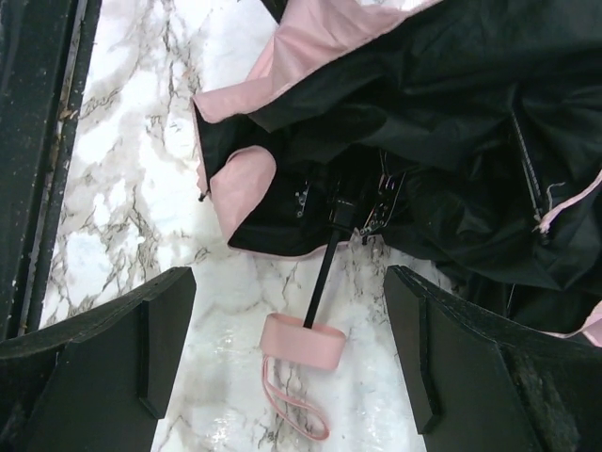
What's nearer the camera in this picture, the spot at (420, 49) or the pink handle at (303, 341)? The spot at (420, 49)
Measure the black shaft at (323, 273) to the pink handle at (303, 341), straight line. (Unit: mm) About 46 mm
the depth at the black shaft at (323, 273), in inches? About 9.8 in
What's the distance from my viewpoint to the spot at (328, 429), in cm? About 25.0 cm
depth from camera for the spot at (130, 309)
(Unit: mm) About 97 mm
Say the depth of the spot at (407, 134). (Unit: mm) About 166 mm
